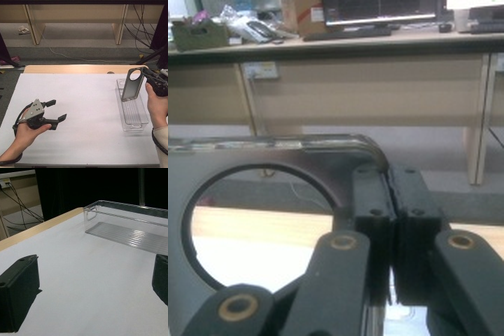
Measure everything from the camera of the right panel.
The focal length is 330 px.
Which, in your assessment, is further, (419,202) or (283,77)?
(283,77)

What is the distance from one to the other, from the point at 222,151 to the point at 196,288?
72 mm

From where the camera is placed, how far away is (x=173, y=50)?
1.69 m

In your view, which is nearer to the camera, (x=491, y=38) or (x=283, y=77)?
(x=491, y=38)

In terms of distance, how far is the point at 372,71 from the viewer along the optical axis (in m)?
1.56

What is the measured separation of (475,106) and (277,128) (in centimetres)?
104.0

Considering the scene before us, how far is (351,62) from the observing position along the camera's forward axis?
155.7 cm

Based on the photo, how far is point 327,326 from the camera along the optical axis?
5.0 centimetres

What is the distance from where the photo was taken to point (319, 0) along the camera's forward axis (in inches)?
68.15

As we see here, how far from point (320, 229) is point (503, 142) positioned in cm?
183.9

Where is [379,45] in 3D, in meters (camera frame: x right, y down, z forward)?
(0.151, -0.421, 1.119)

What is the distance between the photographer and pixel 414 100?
1588 mm

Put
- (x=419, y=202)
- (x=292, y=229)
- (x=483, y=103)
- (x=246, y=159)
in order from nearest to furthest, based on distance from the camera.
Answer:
(x=419, y=202)
(x=246, y=159)
(x=292, y=229)
(x=483, y=103)

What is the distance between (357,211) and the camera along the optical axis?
82mm

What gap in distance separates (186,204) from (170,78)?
195.5cm

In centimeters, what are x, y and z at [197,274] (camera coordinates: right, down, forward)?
(-6.3, 4.9, 15.3)

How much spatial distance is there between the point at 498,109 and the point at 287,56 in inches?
38.36

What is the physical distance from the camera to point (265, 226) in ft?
1.72

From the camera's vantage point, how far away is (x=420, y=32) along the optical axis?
1478 millimetres

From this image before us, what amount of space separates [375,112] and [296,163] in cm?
158.0

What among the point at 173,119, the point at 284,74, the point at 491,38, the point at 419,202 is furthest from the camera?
the point at 173,119

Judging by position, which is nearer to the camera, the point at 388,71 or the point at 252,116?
the point at 388,71

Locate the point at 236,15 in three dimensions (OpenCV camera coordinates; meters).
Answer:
(-0.527, -0.809, 1.756)
